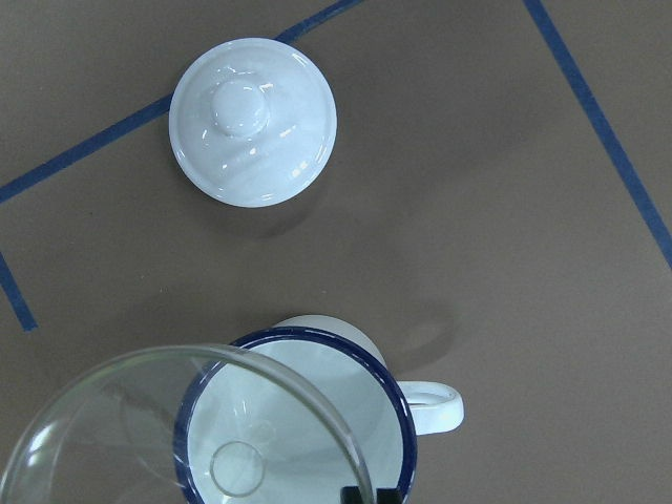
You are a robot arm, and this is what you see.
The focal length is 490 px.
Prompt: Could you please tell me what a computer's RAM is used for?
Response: RAM temporarily holds the data and programs that a computer is actively using.

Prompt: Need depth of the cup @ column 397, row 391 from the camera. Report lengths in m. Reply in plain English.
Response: Looks like 0.222m.

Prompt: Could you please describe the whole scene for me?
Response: The photo looks down on a brownish-grey surface marked with dark blue lines. A round white lid with a knob sits near the top, and a white lid-like disc with a dark blue rim covers most of a white object with a handle below it. A clear, curved transparent object fills the lower left corner and overlaps the blue-rimmed disc.

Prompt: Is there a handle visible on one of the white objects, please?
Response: Yes, there is.

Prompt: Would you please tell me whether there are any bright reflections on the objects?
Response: Yes, small bright highlights show on the glossy white lid and on the clear object.

